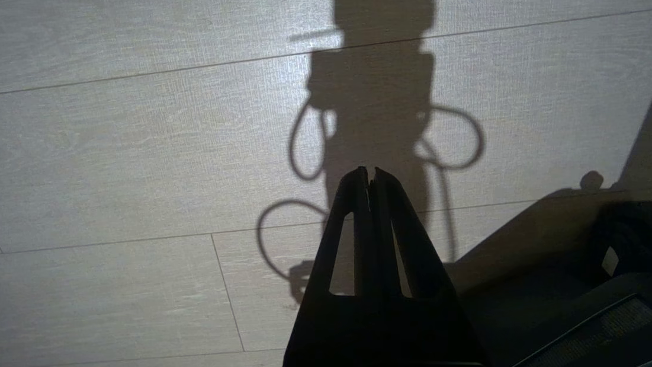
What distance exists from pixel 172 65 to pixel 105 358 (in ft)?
1.482

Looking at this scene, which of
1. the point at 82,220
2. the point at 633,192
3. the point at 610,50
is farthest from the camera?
the point at 82,220

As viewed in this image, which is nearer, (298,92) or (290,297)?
(298,92)

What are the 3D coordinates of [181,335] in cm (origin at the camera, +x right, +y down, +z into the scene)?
(-20.7, 21.7, 54.8)

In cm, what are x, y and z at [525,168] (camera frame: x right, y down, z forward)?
(23.0, -1.8, 43.8)

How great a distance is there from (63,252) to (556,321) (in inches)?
22.52

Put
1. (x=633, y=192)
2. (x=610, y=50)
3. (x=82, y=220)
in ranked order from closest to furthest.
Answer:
(x=610, y=50)
(x=633, y=192)
(x=82, y=220)

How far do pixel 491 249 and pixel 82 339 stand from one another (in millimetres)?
589

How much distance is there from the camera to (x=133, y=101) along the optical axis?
1.415 ft

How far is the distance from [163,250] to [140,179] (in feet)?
0.317

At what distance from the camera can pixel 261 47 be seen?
1.332 feet

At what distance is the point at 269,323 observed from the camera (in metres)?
0.531

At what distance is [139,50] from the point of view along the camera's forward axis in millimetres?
413

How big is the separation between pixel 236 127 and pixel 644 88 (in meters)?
0.441

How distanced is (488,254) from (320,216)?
21.7 centimetres

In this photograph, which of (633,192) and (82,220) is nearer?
(633,192)

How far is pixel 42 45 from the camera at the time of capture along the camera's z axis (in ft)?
1.366

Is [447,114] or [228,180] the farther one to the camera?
[228,180]

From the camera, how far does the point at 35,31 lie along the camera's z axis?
1.352ft

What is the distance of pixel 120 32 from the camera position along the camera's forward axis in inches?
16.04

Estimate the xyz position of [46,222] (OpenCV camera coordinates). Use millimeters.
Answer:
(-355, 49, 493)

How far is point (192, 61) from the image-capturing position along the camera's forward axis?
0.414m

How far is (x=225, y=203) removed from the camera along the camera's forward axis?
469 millimetres
